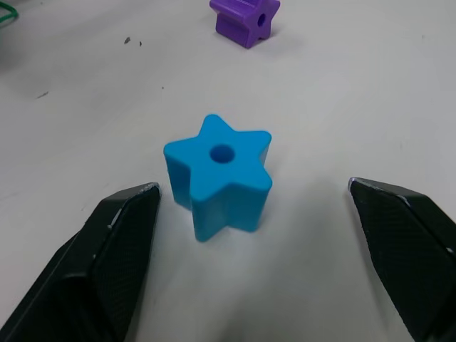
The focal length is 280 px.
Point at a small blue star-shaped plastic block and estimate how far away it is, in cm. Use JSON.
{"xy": [219, 177], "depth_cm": 7.8}
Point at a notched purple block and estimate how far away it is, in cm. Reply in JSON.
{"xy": [244, 21], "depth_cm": 15.4}
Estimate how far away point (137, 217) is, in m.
0.081
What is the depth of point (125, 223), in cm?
7.2
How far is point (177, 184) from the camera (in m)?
0.091
